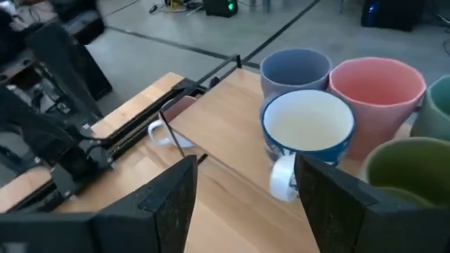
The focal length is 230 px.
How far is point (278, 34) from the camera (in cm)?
256.0
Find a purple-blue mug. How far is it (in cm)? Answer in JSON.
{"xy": [295, 68], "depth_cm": 32.3}
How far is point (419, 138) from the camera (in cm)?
19.1
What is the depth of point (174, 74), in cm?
80.1
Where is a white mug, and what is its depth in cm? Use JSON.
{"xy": [308, 133], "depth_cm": 20.0}
